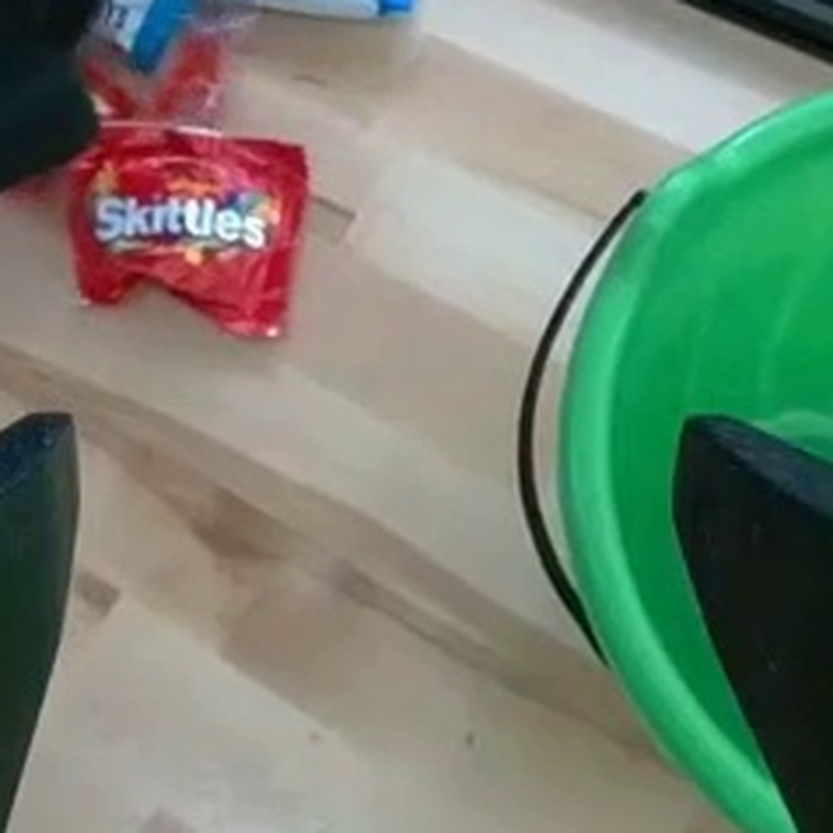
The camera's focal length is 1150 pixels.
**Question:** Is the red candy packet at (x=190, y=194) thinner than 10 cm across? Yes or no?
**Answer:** yes

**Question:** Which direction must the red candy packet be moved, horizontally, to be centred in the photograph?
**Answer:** right

